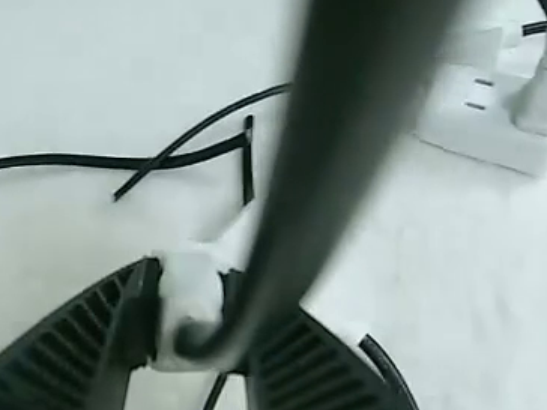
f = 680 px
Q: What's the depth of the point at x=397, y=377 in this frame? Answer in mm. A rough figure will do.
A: 214mm
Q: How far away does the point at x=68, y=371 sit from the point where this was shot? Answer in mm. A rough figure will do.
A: 97mm
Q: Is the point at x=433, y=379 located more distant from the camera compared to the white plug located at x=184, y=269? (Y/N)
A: Y
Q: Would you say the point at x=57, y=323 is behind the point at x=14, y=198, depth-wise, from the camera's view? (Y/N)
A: N
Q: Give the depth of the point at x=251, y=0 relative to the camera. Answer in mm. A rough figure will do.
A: 296mm
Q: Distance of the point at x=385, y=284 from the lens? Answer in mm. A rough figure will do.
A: 231mm
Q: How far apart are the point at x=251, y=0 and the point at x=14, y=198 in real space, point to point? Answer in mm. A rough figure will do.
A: 133mm
